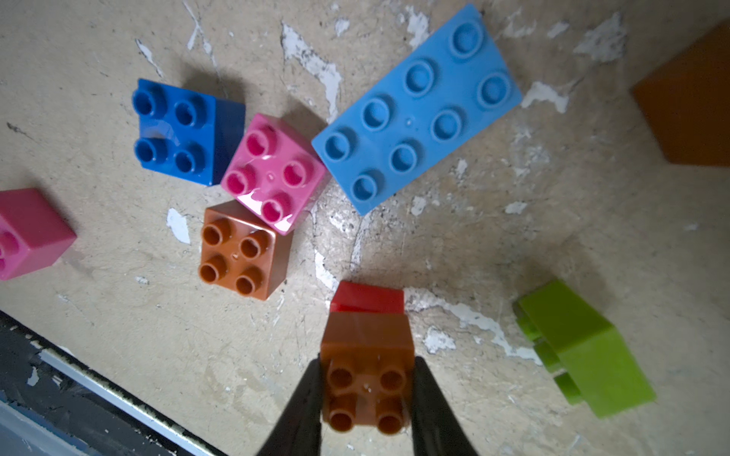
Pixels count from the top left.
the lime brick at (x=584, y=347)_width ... 26 mm.
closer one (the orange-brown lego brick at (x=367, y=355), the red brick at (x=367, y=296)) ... The orange-brown lego brick.
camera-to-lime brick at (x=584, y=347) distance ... 84 mm.
